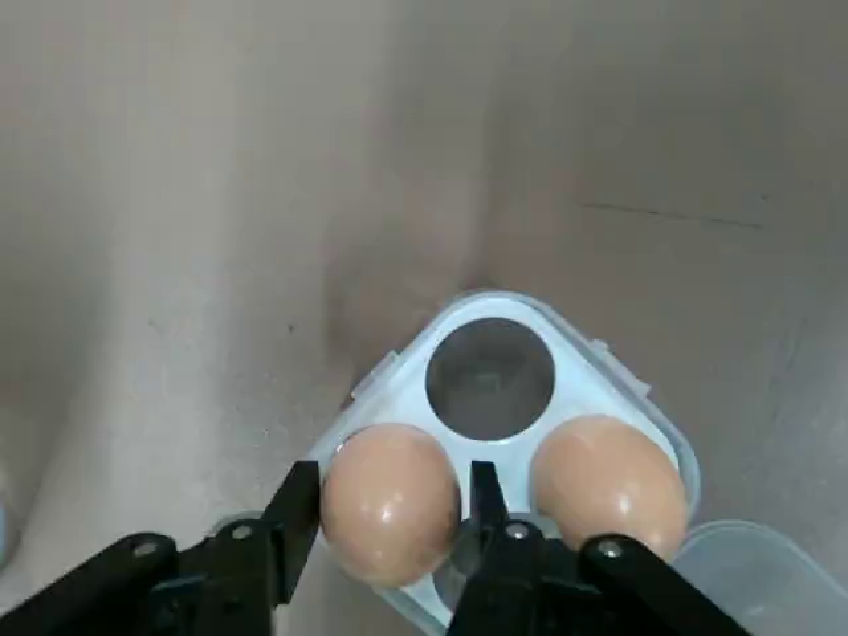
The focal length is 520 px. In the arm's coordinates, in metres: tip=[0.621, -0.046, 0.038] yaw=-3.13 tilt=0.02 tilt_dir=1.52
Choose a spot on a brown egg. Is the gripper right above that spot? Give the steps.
Brown egg: at (388, 501)
Where the gripper would land: (399, 492)
Offset right in the picture ≈ -0.001 m
Offset up in the picture ≈ 0.010 m
Picture right, in the arm's axes = (cos(yaw), sin(yaw)) = (cos(-3.13), sin(-3.13)) = (-1.000, -0.012)
Picture up, in the arm's axes = (-sin(yaw), cos(yaw)) = (0.012, -1.000)
Move = offset right * picture right + offset up * picture up = -0.001 * (-1.000, -0.012) + 0.010 * (0.012, -1.000) = (0.001, -0.010) m
Target = tip + move = (0.621, -0.046) + (0.001, -0.010) = (0.622, -0.056) m
Distance to move = sqrt(0.001^2 + (-0.010)^2) = 0.010 m
Lined up (within 0.02 m)? 0.010 < 0.02, so yes
